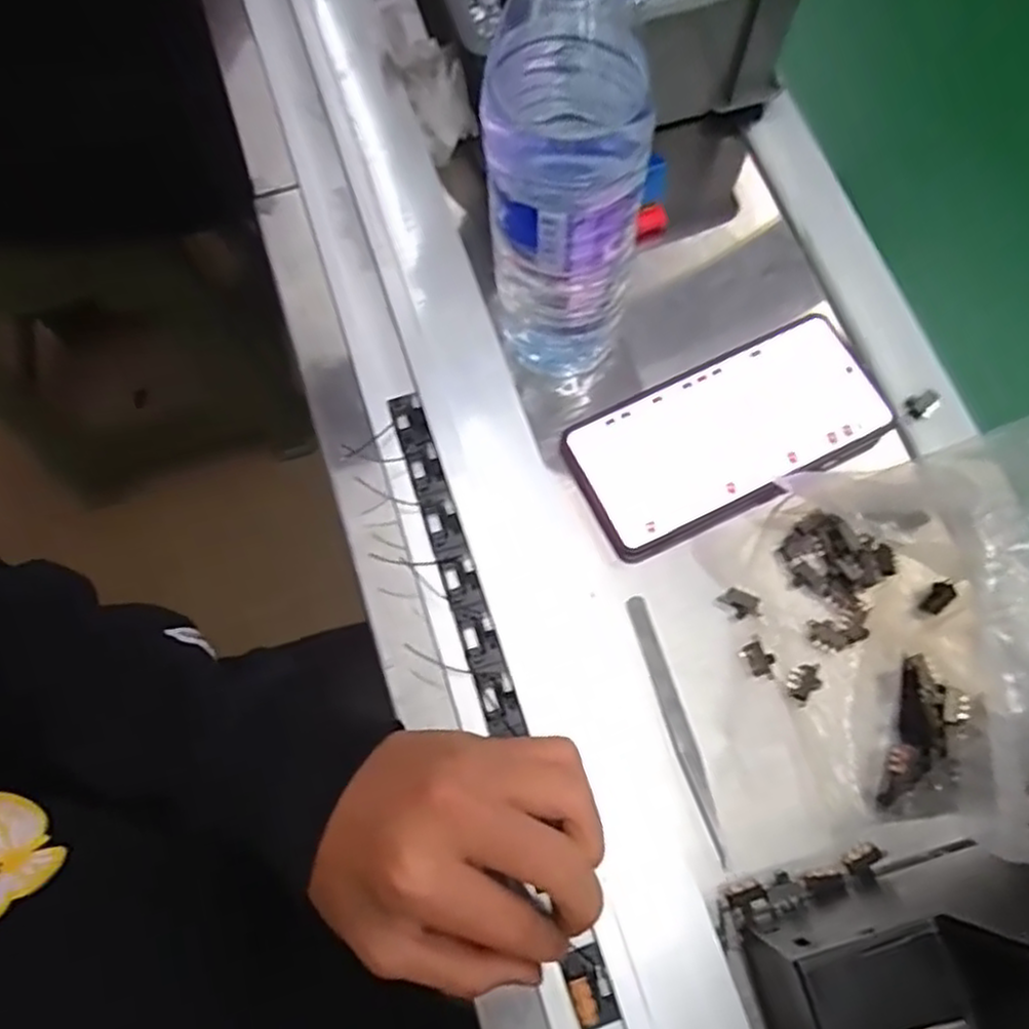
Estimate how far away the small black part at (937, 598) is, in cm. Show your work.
Edges: (951, 581), (923, 614)
Real size across the view ≈ 2.1 cm
Apparent size = √((951 - 923)² + (614 - 581)²) = 43 px
Focal length ≈ 750 px
Depth = focal length · real size / apparent size = 750 · 2.1 / 43 = 36.6 cm
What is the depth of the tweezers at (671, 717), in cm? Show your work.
Edges: (631, 598), (727, 862)
Real size across the view ≈ 13.4 cm
Apparent size = √((727 - 631)² + (862 - 598)²) = 281 px
Depth = focal length · real size / apparent size = 750 · 13.4 / 281 = 35.8 cm
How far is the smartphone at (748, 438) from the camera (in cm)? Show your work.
Edges: (589, 506), (867, 372)
Real size across the view ≈ 16.3 cm
Apparent size = √((867 - 589)² + (506 - 372)²) = 309 px
Depth = focal length · real size / apparent size = 750 · 16.3 / 309 = 39.6 cm
